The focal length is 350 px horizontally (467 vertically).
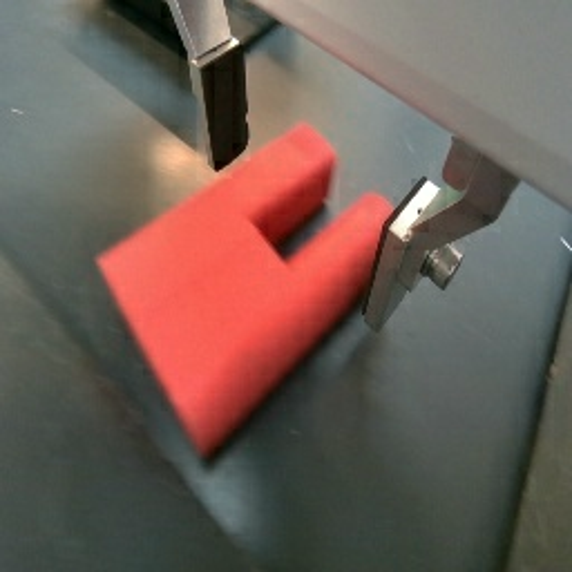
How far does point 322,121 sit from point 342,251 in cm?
9.3

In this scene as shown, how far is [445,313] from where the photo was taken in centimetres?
14.9

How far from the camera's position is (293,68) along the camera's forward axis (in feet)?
0.740

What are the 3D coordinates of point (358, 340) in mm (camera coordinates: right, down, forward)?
(32, 17, 140)

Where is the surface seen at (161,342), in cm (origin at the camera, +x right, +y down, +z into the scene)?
(-3.6, 1.3, 10.8)

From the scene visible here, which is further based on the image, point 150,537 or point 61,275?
point 61,275

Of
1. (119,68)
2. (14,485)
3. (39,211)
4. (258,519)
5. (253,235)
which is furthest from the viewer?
(119,68)

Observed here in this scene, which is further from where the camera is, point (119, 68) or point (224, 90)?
point (119, 68)

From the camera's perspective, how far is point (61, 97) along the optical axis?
0.648 feet

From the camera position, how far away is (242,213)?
0.134m

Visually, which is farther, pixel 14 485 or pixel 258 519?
pixel 258 519

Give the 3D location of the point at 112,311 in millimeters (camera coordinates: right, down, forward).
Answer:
(-67, 8, 139)

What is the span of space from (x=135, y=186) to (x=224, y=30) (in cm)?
7.2

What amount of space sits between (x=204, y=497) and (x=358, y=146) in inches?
6.03

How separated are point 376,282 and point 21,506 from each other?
0.345 ft

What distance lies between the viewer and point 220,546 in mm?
95

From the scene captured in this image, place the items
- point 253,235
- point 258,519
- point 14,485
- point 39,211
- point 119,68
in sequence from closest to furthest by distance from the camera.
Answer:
point 14,485
point 258,519
point 253,235
point 39,211
point 119,68

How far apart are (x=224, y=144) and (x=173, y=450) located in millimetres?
98

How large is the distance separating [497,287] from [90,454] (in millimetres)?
166

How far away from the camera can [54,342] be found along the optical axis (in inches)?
4.57

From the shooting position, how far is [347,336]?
0.141 metres

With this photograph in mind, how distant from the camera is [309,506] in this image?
11.3 cm

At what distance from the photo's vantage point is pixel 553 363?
0.132 metres
